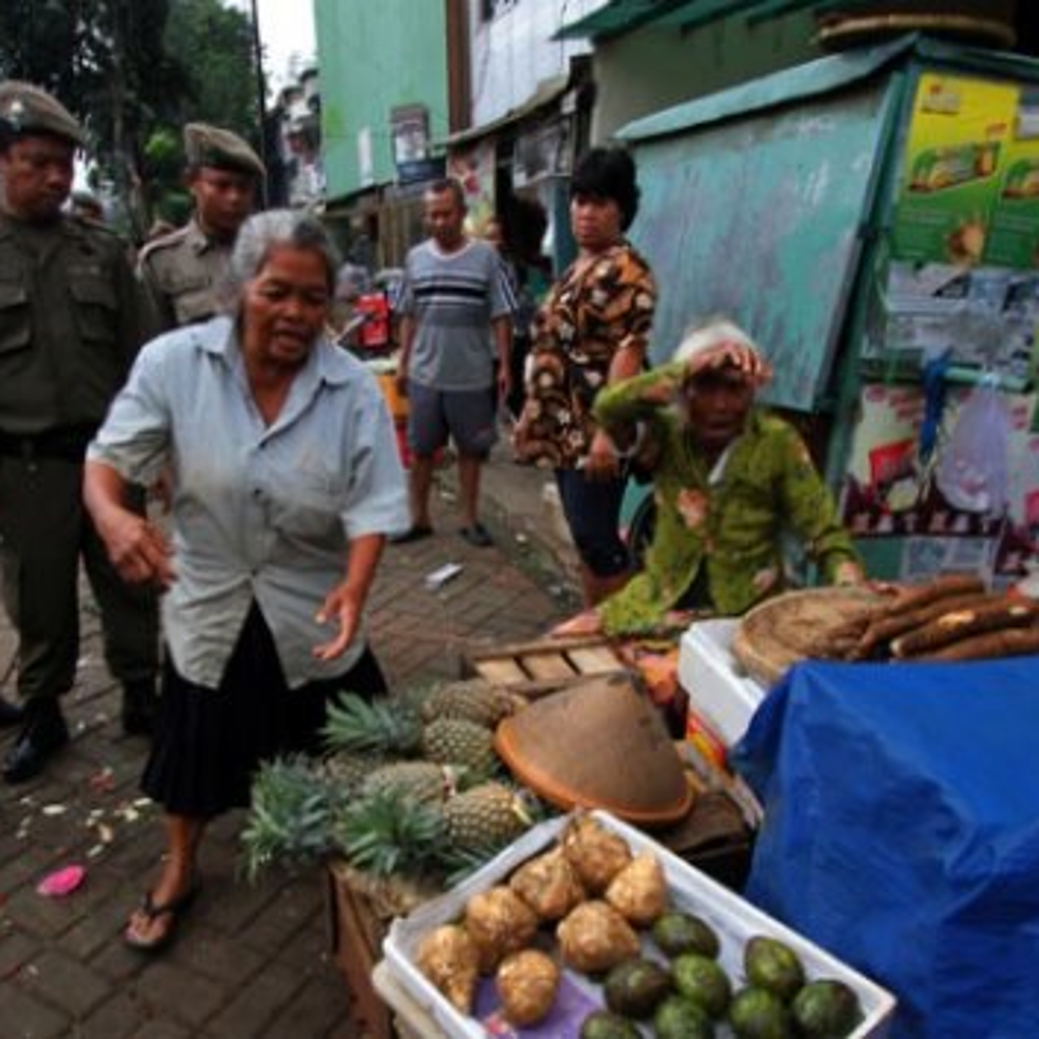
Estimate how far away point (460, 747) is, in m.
2.309
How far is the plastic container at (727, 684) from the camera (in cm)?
235.2
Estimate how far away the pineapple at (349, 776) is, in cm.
227.3
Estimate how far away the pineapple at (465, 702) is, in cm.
253.7
